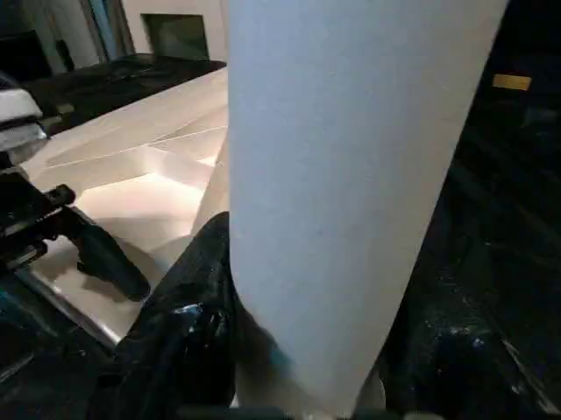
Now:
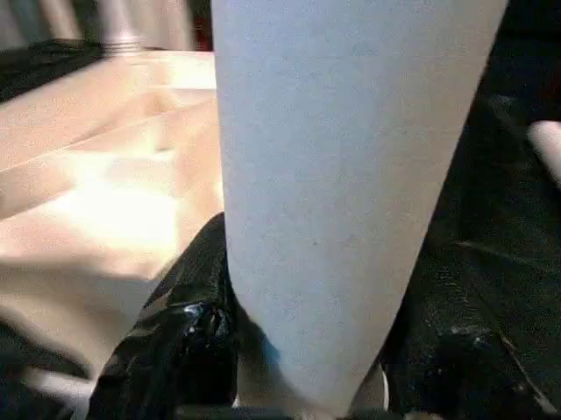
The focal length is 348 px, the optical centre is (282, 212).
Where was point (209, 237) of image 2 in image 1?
on the gripper
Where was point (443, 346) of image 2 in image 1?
on the gripper
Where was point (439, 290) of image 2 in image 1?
on the gripper
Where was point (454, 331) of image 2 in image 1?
on the gripper
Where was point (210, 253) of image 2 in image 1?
on the gripper
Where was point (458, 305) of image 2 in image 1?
on the gripper
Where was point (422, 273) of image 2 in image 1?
on the gripper
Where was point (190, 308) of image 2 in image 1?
on the gripper
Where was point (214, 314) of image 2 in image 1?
on the gripper
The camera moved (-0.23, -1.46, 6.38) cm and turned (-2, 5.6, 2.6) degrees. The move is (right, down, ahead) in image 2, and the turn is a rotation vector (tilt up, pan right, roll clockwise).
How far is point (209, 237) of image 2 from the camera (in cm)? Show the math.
Same point in image 1: it moves with the camera, so can't triangulate
Estimated depth ≈ 8.6 cm
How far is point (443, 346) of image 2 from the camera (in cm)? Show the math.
Same point in image 1: it moves with the camera, so can't triangulate
Estimated depth ≈ 6.7 cm
